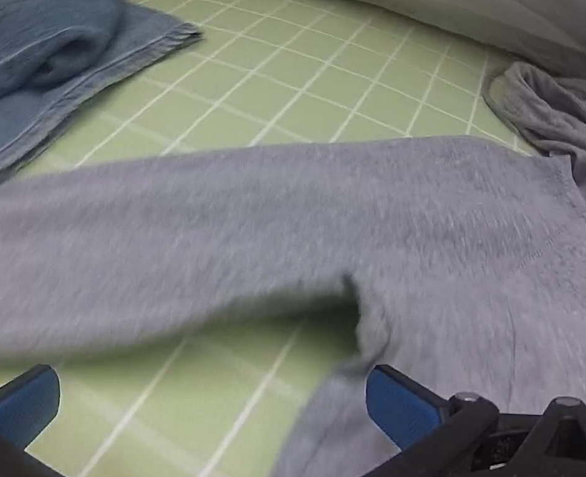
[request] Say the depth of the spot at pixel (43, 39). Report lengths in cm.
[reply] around 26.4 centimetres
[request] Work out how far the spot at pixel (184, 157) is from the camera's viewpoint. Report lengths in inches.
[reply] around 10.2 inches
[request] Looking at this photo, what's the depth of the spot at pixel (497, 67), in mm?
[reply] around 397 millimetres
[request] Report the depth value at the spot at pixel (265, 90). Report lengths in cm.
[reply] around 31.8 centimetres
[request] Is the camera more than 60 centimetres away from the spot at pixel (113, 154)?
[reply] no
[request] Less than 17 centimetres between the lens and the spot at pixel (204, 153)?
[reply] no
